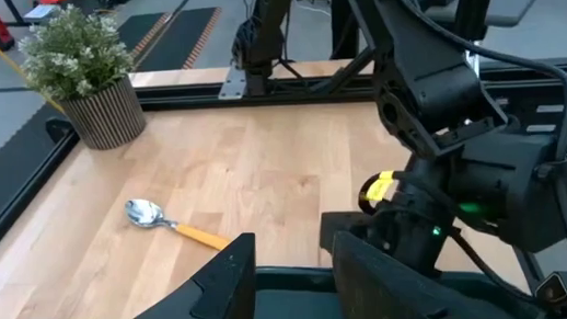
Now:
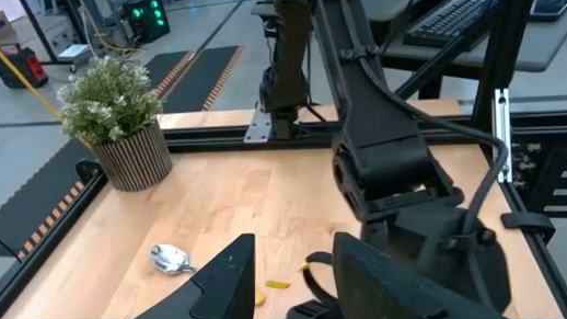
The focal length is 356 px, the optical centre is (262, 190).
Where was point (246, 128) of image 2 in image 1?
[221, 85]
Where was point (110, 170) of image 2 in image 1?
[80, 127]
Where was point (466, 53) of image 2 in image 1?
[437, 7]
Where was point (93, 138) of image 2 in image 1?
[60, 93]
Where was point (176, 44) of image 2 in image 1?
[151, 5]
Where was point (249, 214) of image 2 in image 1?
[223, 169]
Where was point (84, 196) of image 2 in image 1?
[55, 155]
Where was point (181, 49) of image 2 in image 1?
[156, 11]
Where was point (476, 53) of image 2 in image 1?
[449, 6]
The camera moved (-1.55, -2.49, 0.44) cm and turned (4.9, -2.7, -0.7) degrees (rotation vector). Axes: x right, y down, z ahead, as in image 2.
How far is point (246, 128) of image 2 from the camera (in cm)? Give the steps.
In image 1: (221, 85)
Lens distortion: small
With the camera's turn undone = (221, 85) rotated by (-4.9, 2.7, 0.7) degrees = (240, 117)
Disparity in y = 117 − 128 = -11 px
Pixels from centre = 117 − 190 = -73 px
Depth = (focal length × move down − pixels from centre × move ahead) ÷ disparity = (356 × (-2.49) − (-73) × 0.44) ÷ (-11) = (-886.44 − (-32.12)) ÷ (-11) = -854.32 ÷ (-11) = 77.7 cm
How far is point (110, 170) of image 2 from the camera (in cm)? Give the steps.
In image 1: (80, 127)
Lens distortion: small
With the camera's turn undone = (80, 127) rotated by (-4.9, 2.7, 0.7) degrees = (103, 157)
Disparity in y = 157 − 170 = -13 px
Pixels from centre = 157 − 190 = -33 px
Depth = (focal length × move down − pixels from centre × move ahead) ÷ disparity = (356 × (-2.49) − (-33) × 0.44) ÷ (-13) = (-886.44 − (-14.52)) ÷ (-13) = -871.92 ÷ (-13) = 67.1 cm
